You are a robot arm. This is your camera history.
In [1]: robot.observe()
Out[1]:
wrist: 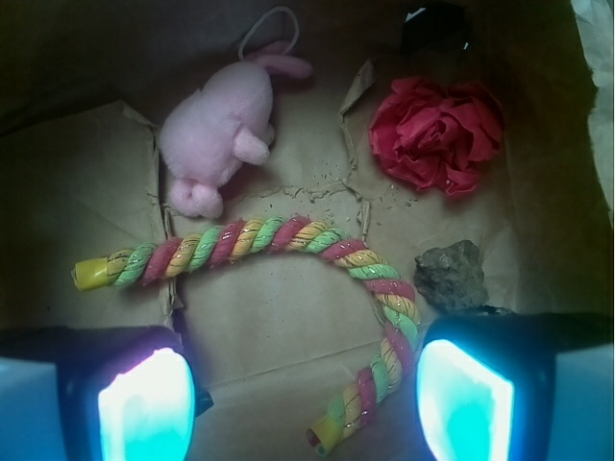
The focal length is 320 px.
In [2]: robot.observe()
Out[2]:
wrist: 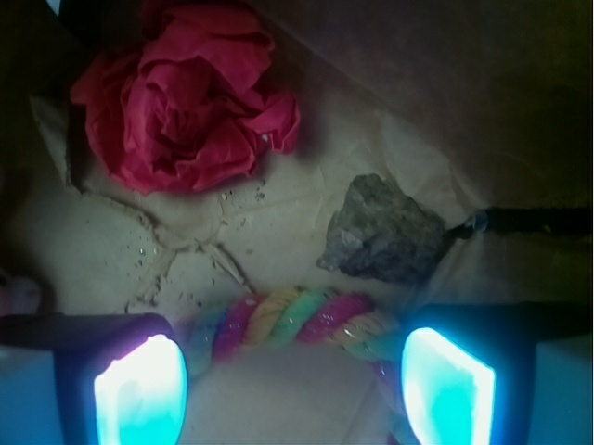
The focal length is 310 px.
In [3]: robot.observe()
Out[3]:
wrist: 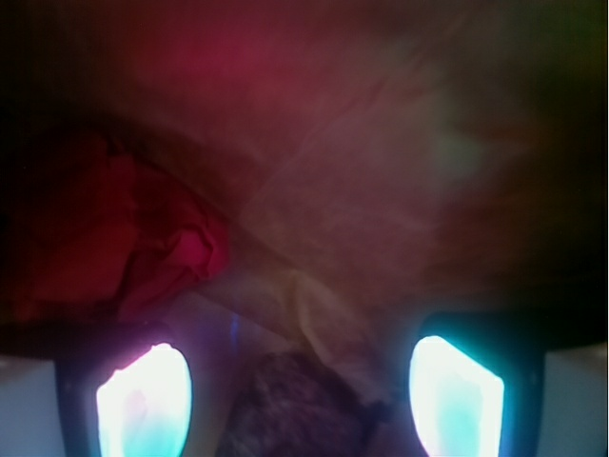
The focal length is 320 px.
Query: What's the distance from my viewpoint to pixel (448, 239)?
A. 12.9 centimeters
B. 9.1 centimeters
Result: B.
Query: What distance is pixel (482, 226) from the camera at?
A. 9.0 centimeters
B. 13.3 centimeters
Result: A.
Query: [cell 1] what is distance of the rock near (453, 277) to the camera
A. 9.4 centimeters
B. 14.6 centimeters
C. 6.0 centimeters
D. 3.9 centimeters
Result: B.
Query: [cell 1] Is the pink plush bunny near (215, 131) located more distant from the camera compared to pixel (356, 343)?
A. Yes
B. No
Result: B.
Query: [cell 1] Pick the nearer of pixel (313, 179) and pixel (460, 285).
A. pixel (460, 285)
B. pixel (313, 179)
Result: A.
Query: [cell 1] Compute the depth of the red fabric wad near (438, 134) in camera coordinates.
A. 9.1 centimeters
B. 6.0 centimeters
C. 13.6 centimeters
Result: C.
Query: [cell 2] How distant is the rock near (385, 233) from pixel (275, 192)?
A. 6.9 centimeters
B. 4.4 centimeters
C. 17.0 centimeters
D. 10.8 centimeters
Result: B.
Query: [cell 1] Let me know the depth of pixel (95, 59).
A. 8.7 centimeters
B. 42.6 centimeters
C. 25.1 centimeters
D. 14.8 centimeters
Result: D.
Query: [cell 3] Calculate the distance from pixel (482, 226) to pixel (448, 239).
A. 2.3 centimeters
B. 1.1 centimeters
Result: B.
